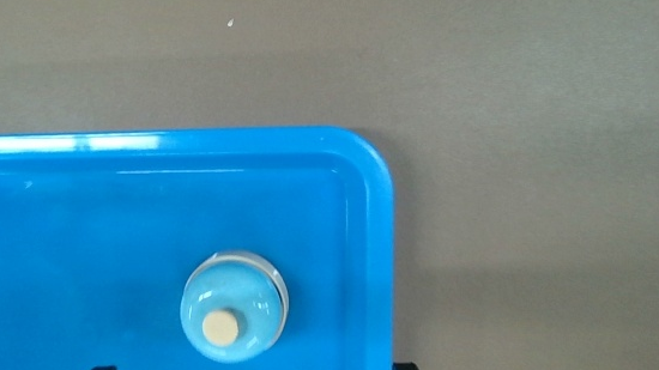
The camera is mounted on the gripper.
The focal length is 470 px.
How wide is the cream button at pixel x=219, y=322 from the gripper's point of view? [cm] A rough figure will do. It measures about 2 centimetres.
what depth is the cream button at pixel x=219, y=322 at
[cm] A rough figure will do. The depth is 25 centimetres.
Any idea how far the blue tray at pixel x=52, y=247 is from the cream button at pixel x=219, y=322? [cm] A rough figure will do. My estimate is 13 centimetres.
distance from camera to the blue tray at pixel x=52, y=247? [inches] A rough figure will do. Close to 12 inches.
